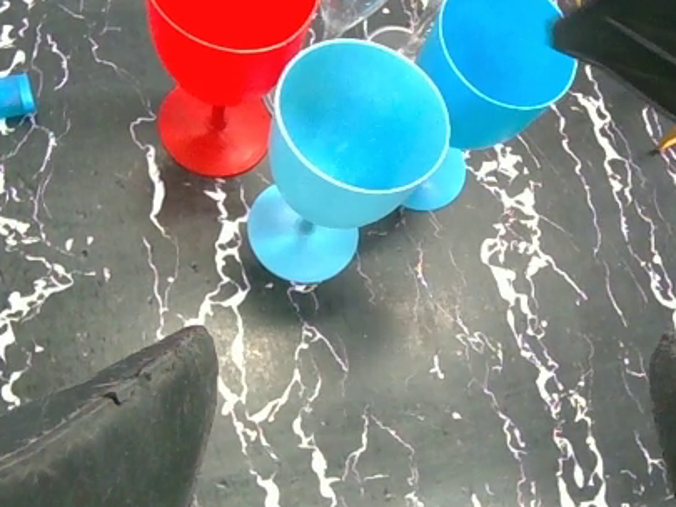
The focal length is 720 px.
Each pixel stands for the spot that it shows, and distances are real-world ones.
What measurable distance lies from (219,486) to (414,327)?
6.30 inches

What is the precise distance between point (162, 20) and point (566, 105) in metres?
0.362

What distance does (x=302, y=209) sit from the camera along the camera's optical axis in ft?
1.244

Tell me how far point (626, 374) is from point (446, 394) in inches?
5.79

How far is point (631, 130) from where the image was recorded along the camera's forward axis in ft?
1.939

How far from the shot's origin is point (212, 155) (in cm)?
49.5

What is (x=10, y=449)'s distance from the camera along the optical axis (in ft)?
0.295

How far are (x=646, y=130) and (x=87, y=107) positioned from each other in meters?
0.439

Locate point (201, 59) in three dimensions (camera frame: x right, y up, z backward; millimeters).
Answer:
(-63, 91, -352)

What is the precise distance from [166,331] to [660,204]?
400mm

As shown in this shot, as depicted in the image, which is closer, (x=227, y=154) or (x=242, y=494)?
(x=242, y=494)

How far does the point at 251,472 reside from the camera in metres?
0.445

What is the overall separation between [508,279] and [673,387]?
400 millimetres

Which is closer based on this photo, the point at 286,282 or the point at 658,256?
the point at 286,282

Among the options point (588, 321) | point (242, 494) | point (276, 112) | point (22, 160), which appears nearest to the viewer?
point (276, 112)

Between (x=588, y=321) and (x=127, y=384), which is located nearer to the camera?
(x=127, y=384)

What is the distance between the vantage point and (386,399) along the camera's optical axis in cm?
47.6

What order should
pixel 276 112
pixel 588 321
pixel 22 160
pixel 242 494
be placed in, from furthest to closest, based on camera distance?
pixel 588 321
pixel 22 160
pixel 242 494
pixel 276 112

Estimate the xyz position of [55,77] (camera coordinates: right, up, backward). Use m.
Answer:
(-0.179, 0.114, -0.495)

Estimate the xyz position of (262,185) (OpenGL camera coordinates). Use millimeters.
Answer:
(-49, 46, -504)

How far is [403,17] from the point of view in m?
0.573

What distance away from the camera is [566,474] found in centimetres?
48.5

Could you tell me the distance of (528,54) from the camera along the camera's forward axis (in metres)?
0.420
